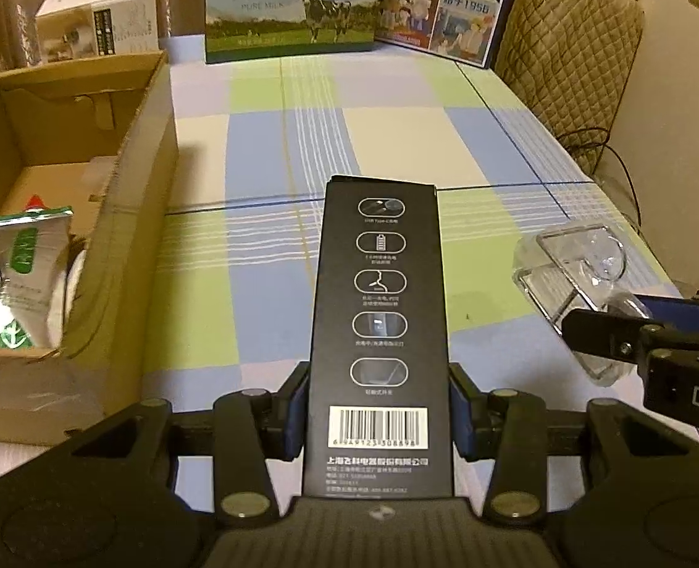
What's the 3D distance the point at [480, 211] to the long matte-black carton at [377, 313], in cm? A rough figure will do.
36 cm
Checking: how far is the long matte-black carton at [377, 313] from my camera right now, in cm? A rough figure will do.
14 cm
camera distance: the checked cloth at [393, 140] less than the point at [49, 98]? Write 1 for yes and 0 for no.
0
Tell me the distance between the camera and the point at [542, 219]. (Unit: cm) A rough figure will do.
47 cm
Compute the depth of the point at [656, 80] in camera coordinates. (Unit: cm) A rough figure will do.
79 cm
Where along the depth axis is the point at [102, 125], counting from the camera, in cm? A rough figure will do.
41 cm
Depth reading at the point at [660, 163], in cm? A rough figure will do.
85 cm
